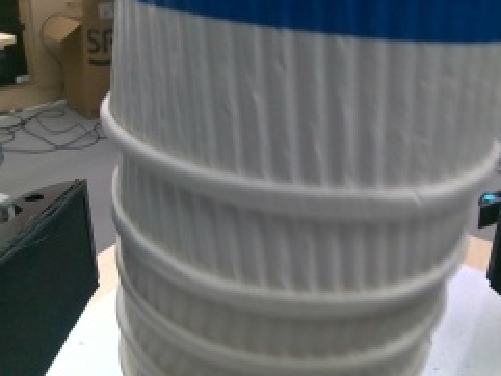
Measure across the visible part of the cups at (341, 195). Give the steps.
Physical size ≈ 6.7 cm
Edge pixels: (115, 195), (472, 195)
Size in pixels = 472 − 115 = 357 px
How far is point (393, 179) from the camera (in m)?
0.069
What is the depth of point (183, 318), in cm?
8.5
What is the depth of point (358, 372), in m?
0.087
